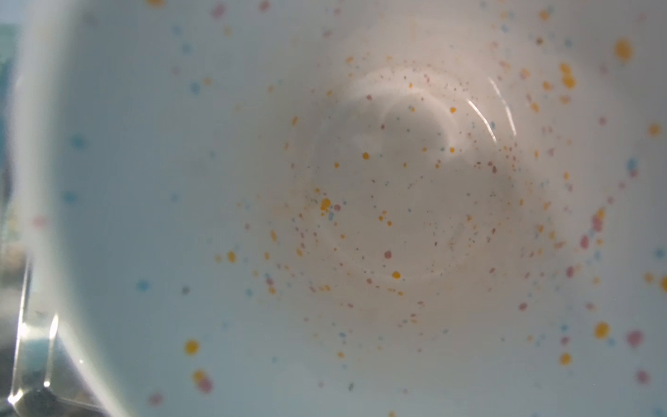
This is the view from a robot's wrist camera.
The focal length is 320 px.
What's the distance between the spot at <31, 375> and the speckled mug at pixel <390, 195> (inches)?
The Euclidean distance from the spot at <31, 375> to the speckled mug at pixel <390, 195> measures 11.1 inches.
What's the distance between the spot at <448, 179> and the spot at <370, 152> (inches)?
The Euclidean distance from the spot at <448, 179> to the spot at <370, 152> measures 1.3 inches.
What's the distance between the spot at <55, 390> and the spot at <38, 294> (inches)?
The Euclidean distance from the spot at <55, 390> to the spot at <38, 294> measures 2.5 inches.
What's the distance between the spot at <452, 113> and the spot at <384, 182> (inches)?
The Euclidean distance from the spot at <452, 113> to the spot at <384, 182> measures 1.5 inches.
